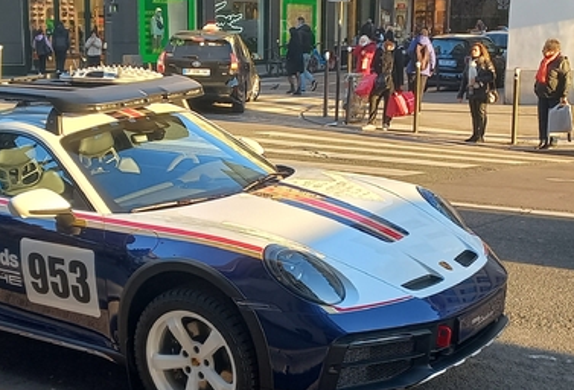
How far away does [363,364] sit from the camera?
4.23 m

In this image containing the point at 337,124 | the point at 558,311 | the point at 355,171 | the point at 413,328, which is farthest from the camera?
the point at 337,124

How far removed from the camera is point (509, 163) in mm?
14536

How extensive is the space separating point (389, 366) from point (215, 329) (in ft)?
2.58

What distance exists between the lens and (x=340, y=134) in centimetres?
1823

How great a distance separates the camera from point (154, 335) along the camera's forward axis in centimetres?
452

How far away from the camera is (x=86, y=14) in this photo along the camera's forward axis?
107 ft

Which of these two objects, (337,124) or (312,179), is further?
(337,124)

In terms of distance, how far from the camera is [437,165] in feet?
45.6

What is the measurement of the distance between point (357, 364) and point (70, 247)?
1.57 m

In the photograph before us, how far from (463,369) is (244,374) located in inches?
64.6

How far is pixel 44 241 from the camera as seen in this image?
4885mm

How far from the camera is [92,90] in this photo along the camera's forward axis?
535cm

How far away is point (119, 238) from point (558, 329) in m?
2.98

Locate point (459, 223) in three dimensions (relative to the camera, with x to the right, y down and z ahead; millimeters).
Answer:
(953, 158, 5485)

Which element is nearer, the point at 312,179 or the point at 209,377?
the point at 209,377

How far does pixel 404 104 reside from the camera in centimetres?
1887

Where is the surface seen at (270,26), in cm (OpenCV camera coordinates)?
(-66, -649, 3786)

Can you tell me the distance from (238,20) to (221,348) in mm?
33420

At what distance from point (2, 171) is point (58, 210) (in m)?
0.74

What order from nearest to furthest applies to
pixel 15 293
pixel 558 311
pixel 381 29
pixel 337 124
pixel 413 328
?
pixel 413 328, pixel 15 293, pixel 558 311, pixel 337 124, pixel 381 29

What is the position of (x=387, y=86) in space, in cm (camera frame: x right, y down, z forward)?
(192, -208, 1894)

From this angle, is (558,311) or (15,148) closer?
(15,148)
